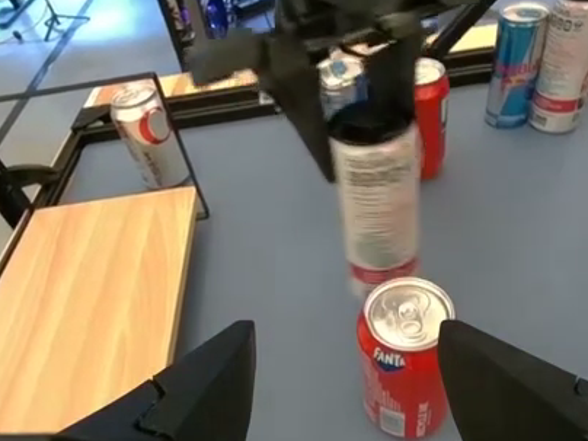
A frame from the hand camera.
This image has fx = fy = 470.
how far do I still have to push forward to be even with the red can at pixel (406,307)
Write numbers in words. Seventeen centimetres.
Left or right: where is the red can at pixel (406,307) relative to the jaws? Right.
